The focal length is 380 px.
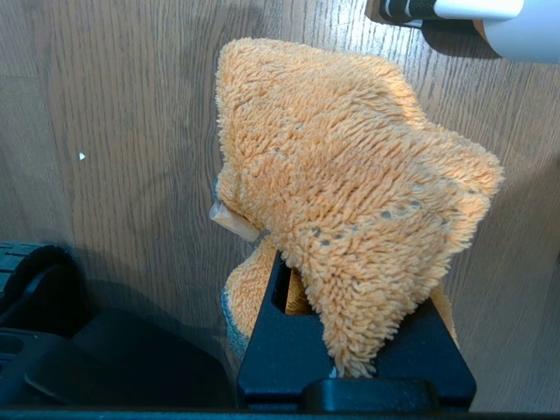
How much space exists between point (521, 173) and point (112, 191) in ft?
1.53

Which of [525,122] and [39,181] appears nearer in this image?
[525,122]

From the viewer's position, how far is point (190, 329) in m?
0.54

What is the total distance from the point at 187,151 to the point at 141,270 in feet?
0.60

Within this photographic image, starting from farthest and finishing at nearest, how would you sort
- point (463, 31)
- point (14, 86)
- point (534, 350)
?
point (534, 350), point (14, 86), point (463, 31)

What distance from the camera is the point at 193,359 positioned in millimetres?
526

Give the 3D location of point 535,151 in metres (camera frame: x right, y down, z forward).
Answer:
(0.270, -0.062, 0.380)

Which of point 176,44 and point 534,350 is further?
point 534,350

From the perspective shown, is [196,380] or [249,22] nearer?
[249,22]

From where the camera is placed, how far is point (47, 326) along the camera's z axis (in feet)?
1.51

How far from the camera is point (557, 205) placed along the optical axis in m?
0.40

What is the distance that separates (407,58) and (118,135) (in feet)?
1.04

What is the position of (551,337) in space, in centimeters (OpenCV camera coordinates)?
(36.3, 17.1, 47.7)

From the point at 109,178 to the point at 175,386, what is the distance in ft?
0.85

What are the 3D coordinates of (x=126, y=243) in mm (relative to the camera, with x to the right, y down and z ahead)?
(-194, 42, 490)

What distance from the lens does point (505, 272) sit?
17.53 inches

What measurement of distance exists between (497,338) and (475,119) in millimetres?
305

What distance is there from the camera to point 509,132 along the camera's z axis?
37.5 cm

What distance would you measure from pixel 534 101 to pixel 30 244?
0.57m

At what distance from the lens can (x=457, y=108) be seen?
37.2 centimetres

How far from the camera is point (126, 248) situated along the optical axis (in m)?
0.49

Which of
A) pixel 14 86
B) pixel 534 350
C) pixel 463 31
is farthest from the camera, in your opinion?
pixel 534 350

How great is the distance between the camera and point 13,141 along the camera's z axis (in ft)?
1.47
